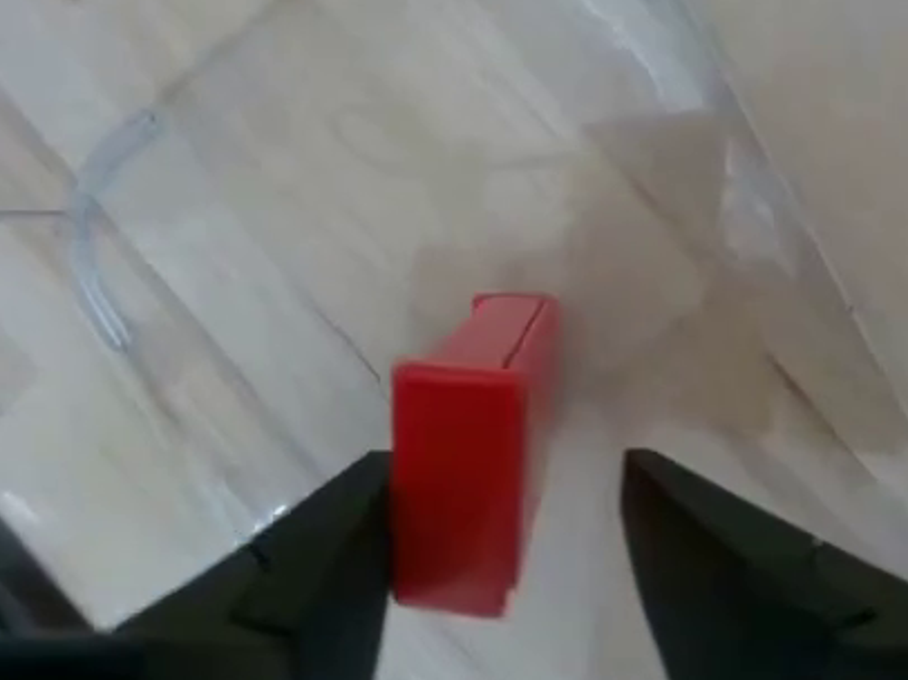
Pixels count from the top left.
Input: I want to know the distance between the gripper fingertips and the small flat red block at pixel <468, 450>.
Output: 2.0 cm.
